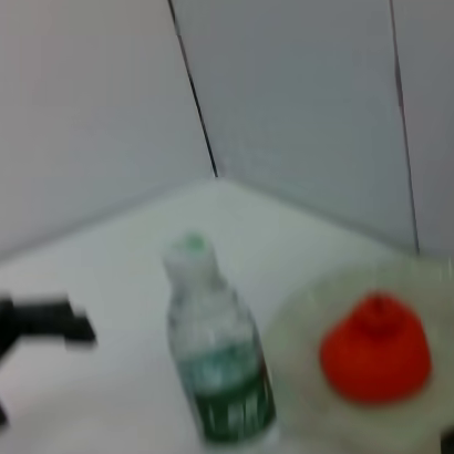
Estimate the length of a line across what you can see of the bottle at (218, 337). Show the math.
Actual size ≈ 5.6 cm
Opposite edges: (171, 349), (256, 328)
Apparent size = √((256 - 171)² + (349 - 328)²) = 88 px
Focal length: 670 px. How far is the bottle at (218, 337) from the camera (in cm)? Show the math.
Depth = focal length · actual size / apparent size = 670 · 5.6 / 88 = 42.6 cm
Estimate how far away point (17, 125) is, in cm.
81.8
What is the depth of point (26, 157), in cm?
83.5
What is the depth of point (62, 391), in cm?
59.2
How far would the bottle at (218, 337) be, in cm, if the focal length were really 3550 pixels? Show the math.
Depth = focal length · actual size / apparent size = 3550 · 5.6 / 88 = 225.9 cm
